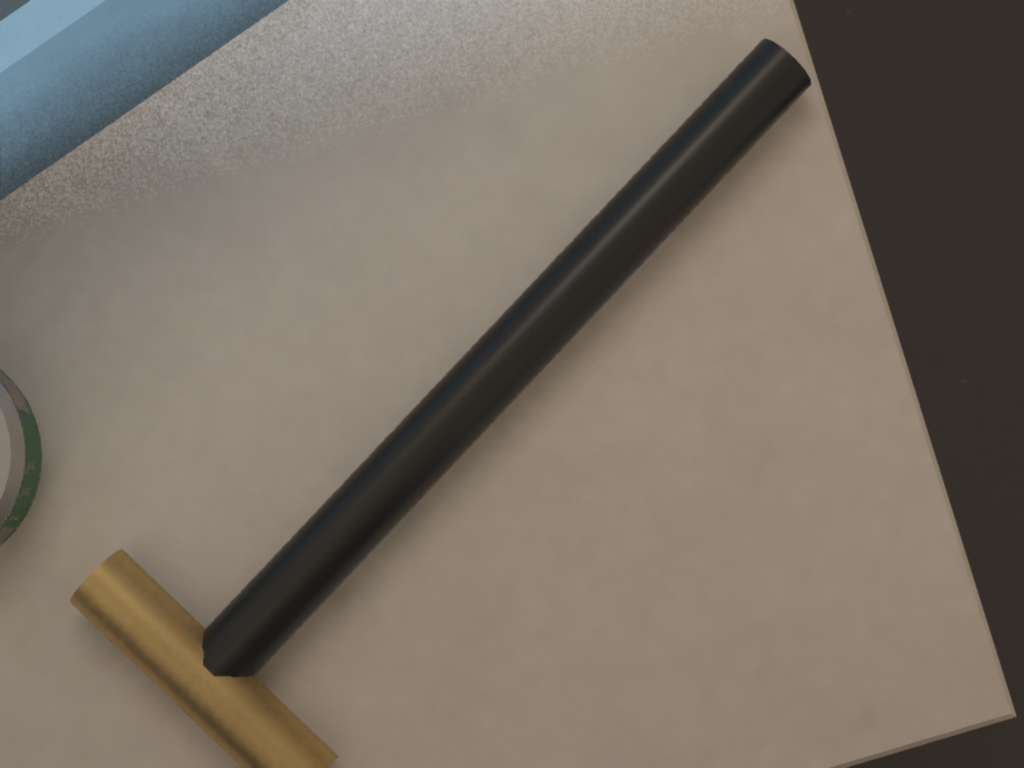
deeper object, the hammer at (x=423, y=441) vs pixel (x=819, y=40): Pixel (x=819, y=40).
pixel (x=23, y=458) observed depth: 74.3 cm.
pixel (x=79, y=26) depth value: 67.1 cm.
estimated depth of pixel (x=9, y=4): 78.4 cm.
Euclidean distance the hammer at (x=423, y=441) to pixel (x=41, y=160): 17.8 cm.
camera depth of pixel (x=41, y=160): 77.0 cm.
